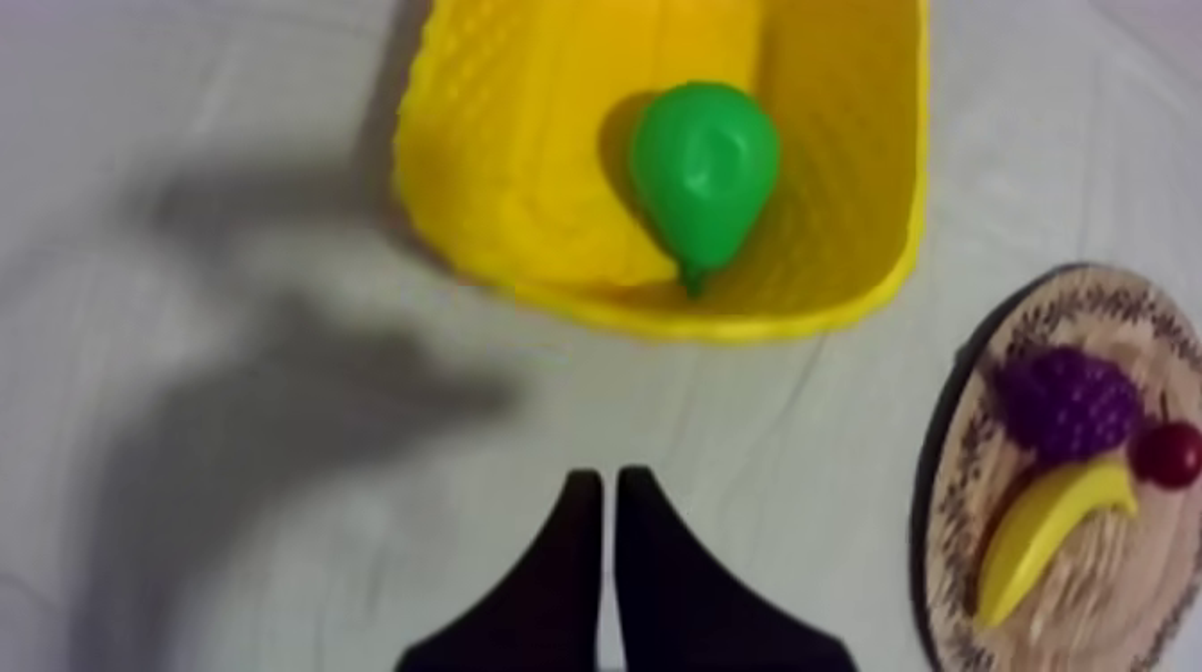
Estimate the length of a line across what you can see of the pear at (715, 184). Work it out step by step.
True span ≈ 7.8 cm
Edges: (658, 95), (748, 235)
Span in pixels = √((748 - 658)² + (235 - 95)²) = 166 px
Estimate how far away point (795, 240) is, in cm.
29.9
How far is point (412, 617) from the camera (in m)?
0.311
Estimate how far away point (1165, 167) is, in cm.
40.3
